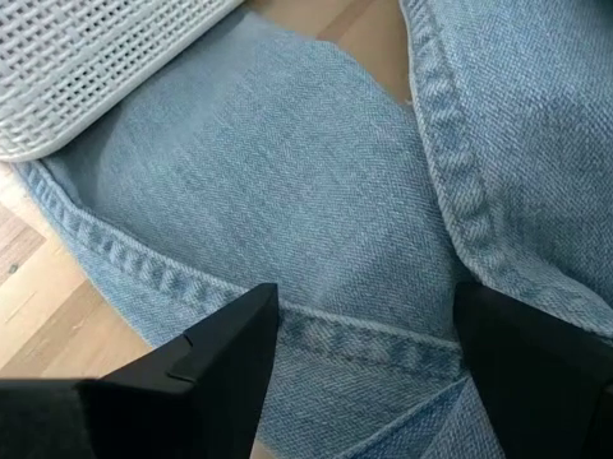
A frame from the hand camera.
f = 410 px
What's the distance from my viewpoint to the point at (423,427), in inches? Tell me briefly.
The point at (423,427) sits about 4.2 in away.
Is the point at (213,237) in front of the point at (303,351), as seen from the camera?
Nope
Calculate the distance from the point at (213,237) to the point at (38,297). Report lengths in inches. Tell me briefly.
roughly 2.9 in
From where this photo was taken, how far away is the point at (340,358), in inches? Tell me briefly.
About 4.6 in.
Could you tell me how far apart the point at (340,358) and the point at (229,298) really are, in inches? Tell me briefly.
Somewhere around 1.6 in.
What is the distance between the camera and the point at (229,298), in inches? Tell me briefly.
The depth is 5.1 in.
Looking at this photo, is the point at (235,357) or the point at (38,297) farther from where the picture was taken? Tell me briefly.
That's the point at (38,297).
